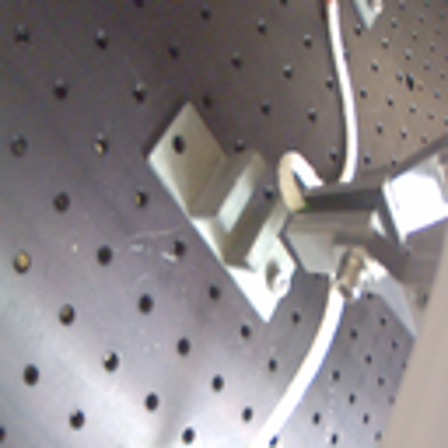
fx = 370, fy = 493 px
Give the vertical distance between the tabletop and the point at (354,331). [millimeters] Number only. 0
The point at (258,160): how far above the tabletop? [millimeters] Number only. 28
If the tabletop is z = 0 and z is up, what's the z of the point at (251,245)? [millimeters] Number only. 25
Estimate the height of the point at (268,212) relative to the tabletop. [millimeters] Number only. 24
